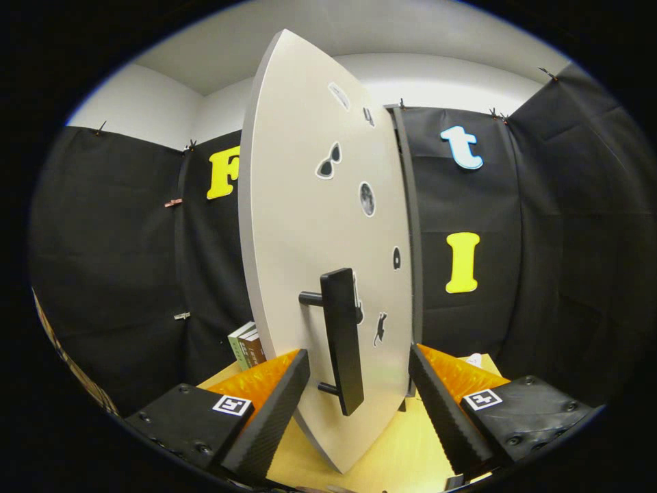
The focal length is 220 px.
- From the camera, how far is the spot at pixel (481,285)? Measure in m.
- Around 0.779 m.
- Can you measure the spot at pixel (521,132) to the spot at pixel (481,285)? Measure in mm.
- Close to 855 mm.
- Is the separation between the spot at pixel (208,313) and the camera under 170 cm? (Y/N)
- Y
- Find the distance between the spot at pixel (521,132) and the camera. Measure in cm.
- It's 59.3 cm away.
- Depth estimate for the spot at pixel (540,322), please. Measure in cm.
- 57.9 cm, roughly.
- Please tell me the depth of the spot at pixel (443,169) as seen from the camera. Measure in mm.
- Roughly 797 mm from the viewpoint.
